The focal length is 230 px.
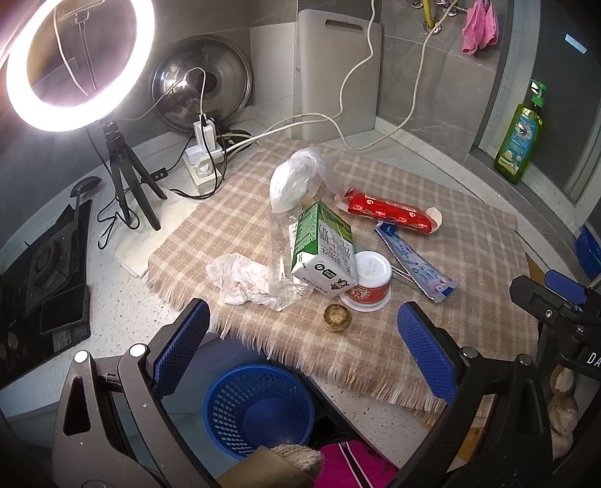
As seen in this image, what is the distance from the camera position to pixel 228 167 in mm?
475

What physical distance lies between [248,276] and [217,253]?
0.071 metres

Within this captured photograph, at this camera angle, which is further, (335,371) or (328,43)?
(328,43)

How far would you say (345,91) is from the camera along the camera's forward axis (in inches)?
19.45

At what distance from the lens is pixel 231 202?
39.2cm

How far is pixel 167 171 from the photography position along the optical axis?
46.1 centimetres

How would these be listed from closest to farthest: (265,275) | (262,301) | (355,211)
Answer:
(262,301), (265,275), (355,211)

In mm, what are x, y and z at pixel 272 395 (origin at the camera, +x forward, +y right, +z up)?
(574, -85, -473)

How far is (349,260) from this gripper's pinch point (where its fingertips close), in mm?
135

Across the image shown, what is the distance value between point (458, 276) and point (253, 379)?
1.707 feet

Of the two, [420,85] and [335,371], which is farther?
[420,85]

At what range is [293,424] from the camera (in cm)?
49.7

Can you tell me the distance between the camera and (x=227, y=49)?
1.498ft

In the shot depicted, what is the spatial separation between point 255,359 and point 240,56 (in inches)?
32.17

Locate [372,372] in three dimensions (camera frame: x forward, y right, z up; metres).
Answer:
(0.205, 0.074, -0.140)

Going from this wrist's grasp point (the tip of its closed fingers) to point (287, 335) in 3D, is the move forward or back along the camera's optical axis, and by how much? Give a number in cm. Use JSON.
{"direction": "forward", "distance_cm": 11.3}

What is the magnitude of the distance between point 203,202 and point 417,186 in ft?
1.420

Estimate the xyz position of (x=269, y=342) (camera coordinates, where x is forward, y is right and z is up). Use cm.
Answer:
(24.3, -3.6, -11.9)

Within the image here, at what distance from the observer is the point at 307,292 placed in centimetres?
29.0

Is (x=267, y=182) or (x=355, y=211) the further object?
(x=267, y=182)

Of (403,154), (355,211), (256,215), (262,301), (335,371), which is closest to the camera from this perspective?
(335,371)

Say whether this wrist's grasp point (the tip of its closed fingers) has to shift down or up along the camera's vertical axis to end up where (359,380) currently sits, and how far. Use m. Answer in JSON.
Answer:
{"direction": "down", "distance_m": 0.114}

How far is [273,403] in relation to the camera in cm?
56.1

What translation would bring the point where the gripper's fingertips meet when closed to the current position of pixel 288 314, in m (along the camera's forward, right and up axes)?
(0.137, -0.015, -0.056)

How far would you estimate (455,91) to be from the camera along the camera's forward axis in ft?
1.255

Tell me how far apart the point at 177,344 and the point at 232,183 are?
1.276 ft

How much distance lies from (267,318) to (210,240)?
15.6 cm
